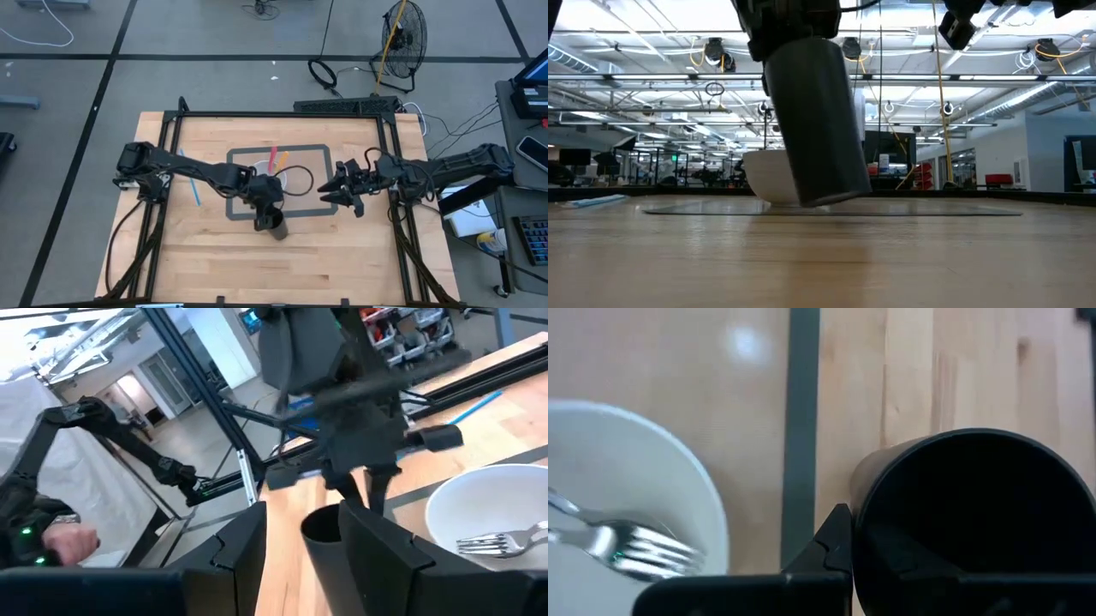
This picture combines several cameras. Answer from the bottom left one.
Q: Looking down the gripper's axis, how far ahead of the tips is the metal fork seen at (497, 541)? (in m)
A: 0.164m
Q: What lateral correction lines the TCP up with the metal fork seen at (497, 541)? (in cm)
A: 23.9cm to the right
